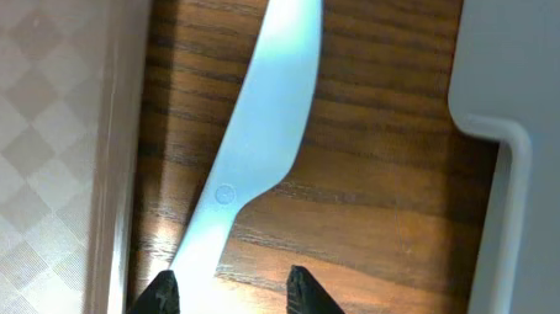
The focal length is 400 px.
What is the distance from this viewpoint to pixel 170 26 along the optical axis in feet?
0.393

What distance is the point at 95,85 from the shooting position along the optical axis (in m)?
0.115

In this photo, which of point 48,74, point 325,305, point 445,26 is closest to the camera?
point 325,305

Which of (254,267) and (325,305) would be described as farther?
(254,267)

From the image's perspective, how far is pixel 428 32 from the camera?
133 mm

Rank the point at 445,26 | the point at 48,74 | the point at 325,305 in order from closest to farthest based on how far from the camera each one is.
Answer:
the point at 325,305 → the point at 48,74 → the point at 445,26

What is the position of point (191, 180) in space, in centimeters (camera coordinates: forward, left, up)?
(12.5, 2.8, -0.7)

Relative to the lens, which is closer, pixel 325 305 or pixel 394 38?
pixel 325 305

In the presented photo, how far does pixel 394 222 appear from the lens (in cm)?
13.6

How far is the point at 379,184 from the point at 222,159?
2.02 inches

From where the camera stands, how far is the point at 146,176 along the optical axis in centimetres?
12.2

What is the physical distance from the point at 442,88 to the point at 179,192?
0.090 metres

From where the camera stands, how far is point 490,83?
120 mm

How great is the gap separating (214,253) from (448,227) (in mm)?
78

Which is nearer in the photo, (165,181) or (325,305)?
(325,305)

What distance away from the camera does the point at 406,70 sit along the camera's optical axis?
5.21 inches

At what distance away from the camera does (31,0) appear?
0.111 m

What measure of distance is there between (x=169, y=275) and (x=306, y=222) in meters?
0.057

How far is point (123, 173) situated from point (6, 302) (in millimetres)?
56

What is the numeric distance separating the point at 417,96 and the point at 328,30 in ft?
0.117

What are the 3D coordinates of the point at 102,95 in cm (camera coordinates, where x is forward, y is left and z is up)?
(11.6, 5.4, 1.9)

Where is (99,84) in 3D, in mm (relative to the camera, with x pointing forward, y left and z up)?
(115, 55, 22)

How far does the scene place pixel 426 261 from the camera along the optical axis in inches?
5.47
